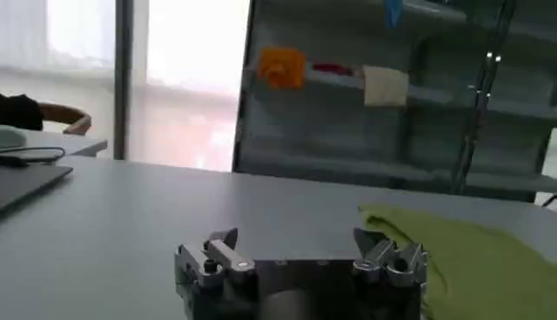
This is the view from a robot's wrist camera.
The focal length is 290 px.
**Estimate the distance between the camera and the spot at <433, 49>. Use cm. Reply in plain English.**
Approximately 151 centimeters.

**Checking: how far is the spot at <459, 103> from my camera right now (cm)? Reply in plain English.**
Roughly 124 centimeters.

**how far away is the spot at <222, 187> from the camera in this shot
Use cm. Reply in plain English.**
The camera is 55 centimeters from the spot at <222, 187>.

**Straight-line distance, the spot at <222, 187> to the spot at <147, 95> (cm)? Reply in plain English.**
The distance is about 136 centimeters.

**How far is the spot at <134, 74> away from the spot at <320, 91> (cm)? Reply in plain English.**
Around 106 centimeters.

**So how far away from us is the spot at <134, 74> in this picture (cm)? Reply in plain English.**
The depth is 163 centimeters.

